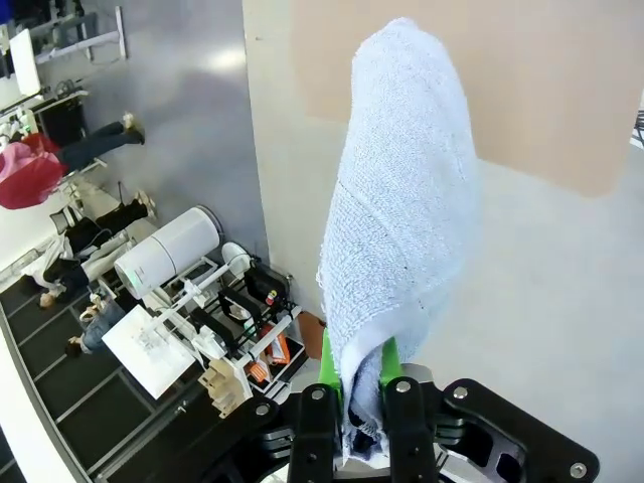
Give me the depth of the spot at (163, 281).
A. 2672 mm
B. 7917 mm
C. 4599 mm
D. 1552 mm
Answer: A. 2672 mm
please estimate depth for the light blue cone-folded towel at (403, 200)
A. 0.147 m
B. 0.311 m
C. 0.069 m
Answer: A. 0.147 m
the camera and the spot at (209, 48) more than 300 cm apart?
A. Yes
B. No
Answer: B. No
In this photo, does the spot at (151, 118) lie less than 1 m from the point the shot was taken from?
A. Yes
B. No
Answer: B. No
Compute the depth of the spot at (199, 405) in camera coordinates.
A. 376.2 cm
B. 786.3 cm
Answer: A. 376.2 cm
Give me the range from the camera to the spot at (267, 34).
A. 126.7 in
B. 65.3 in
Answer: B. 65.3 in
